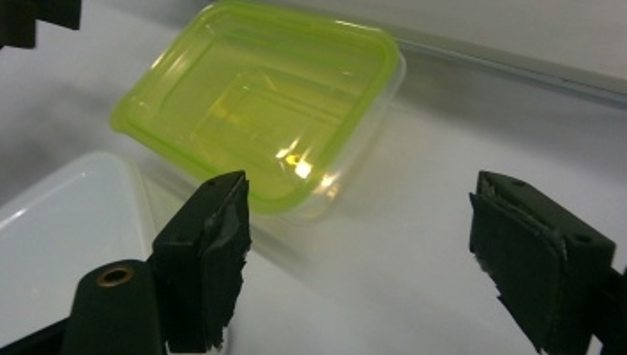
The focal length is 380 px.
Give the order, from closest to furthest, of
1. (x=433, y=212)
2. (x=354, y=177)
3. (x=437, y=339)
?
(x=437, y=339) < (x=433, y=212) < (x=354, y=177)

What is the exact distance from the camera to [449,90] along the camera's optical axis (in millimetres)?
218

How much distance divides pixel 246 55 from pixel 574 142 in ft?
0.659

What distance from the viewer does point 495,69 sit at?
21.3 cm

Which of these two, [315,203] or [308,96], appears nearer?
[315,203]

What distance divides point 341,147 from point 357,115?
0.056 ft

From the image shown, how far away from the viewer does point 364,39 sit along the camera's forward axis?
195mm

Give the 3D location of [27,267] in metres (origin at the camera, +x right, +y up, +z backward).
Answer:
(-0.130, -0.041, -0.178)

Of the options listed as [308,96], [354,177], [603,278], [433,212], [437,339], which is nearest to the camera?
[603,278]

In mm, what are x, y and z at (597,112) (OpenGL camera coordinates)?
(140, 32, -183)

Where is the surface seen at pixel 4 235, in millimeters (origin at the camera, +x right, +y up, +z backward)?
(-153, -29, -194)

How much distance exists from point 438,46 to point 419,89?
0.094ft

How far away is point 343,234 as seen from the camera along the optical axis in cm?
20.0

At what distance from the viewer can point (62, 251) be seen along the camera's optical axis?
174mm

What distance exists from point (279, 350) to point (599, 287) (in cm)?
14.8

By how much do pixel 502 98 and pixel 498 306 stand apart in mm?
110

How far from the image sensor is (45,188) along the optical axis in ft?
0.656

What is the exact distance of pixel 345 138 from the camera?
6.69 inches

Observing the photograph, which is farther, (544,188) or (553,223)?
(544,188)

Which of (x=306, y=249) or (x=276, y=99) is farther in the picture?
(x=276, y=99)

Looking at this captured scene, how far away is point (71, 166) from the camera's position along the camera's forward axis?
0.656ft

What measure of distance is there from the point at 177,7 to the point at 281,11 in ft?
0.603

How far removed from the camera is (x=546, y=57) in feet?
0.623
